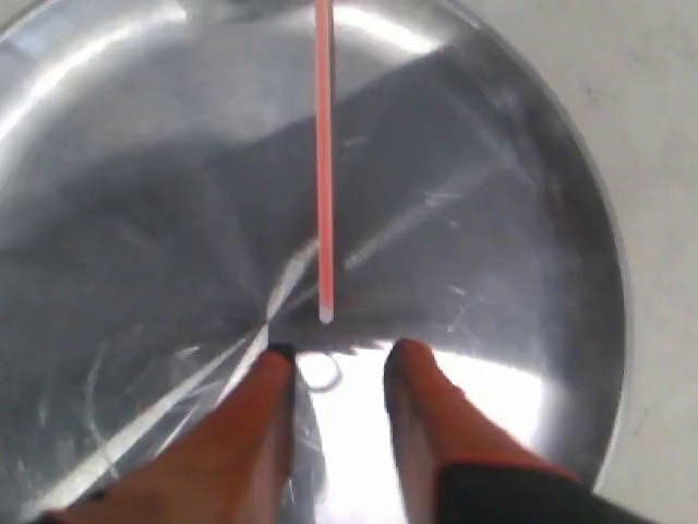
hand move to the stick at x=325, y=164 (m; count right and up and forward as positive):
(-0.006, 0.029, 0.088)
